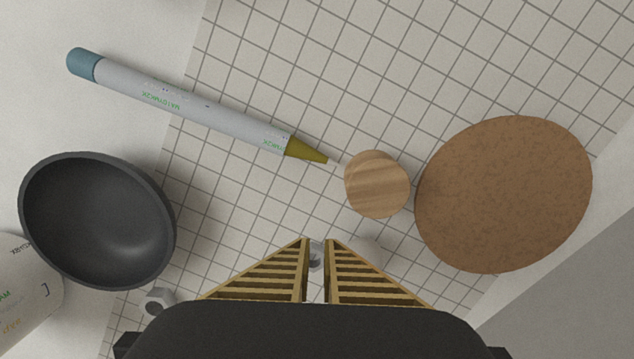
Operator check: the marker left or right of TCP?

left

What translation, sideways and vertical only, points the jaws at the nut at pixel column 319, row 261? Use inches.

right by 0.0 and down by 1.3

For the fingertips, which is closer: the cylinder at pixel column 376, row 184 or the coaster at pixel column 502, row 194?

cylinder

